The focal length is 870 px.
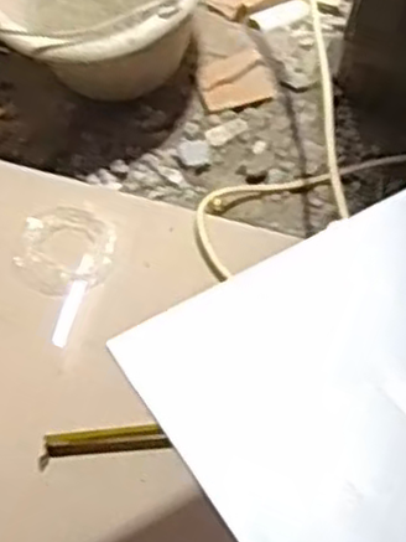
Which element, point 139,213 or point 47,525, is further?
point 139,213

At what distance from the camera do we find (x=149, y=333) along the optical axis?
0.55m

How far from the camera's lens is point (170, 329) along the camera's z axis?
55.2cm

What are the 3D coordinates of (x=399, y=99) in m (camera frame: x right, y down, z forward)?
(0.199, -0.171, 0.925)

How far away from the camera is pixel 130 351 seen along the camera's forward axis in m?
0.54

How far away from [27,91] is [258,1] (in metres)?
0.30

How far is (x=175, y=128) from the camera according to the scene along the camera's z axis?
3.149 ft

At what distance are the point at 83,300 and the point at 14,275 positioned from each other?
0.07 meters

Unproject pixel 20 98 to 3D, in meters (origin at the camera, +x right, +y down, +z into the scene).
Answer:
(-0.200, -0.185, 0.982)

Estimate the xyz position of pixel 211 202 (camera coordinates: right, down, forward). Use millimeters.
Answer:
(8, -66, 882)

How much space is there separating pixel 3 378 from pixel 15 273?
10.2cm

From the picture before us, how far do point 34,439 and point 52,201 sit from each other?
234 millimetres

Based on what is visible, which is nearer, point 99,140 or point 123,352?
point 123,352

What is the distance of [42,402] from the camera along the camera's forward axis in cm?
74.4

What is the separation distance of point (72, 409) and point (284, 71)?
44.6 cm

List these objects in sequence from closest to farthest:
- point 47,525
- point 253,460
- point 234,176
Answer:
point 253,460 → point 47,525 → point 234,176

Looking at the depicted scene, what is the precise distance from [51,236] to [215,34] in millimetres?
322

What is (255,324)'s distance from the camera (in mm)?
560

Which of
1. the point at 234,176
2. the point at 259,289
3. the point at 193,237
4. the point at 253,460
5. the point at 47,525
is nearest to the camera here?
the point at 253,460

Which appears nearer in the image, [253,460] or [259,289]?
[253,460]

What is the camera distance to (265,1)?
1.09 metres

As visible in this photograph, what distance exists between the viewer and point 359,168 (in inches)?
35.59

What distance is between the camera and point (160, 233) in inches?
32.17
